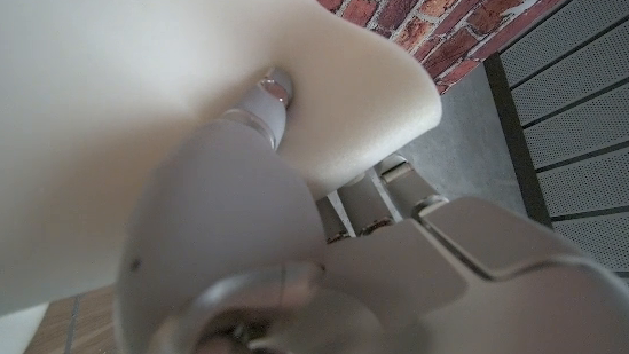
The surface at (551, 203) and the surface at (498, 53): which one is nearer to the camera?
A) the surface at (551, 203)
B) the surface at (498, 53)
A
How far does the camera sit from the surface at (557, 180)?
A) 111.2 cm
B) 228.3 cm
A
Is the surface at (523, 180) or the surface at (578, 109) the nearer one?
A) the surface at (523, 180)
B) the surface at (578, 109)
B
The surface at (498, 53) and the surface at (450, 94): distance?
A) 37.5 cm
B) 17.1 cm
A
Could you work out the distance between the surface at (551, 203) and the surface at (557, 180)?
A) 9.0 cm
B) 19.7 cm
A
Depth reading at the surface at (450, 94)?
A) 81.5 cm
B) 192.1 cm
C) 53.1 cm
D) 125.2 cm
D
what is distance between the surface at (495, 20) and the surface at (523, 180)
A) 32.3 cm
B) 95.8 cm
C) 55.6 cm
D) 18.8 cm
B
